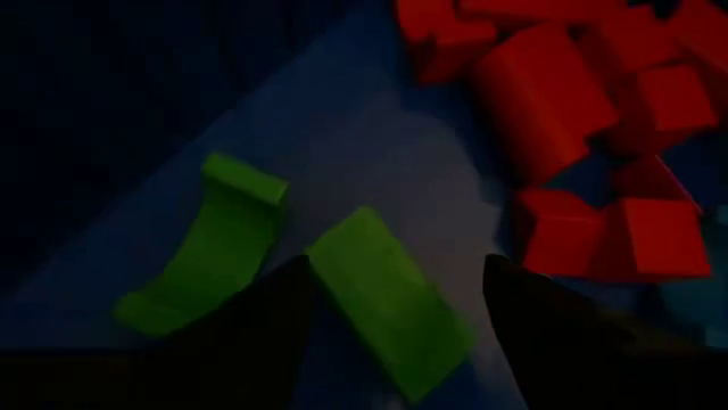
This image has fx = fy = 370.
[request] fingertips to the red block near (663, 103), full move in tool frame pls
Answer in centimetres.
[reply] Go 12.7 cm to the right, 4.4 cm up and 7.8 cm forward.
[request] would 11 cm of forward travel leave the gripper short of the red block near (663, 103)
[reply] no
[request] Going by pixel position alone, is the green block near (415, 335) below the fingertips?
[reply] Yes.
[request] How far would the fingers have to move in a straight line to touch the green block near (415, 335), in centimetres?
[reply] Looks like 2.6 cm.
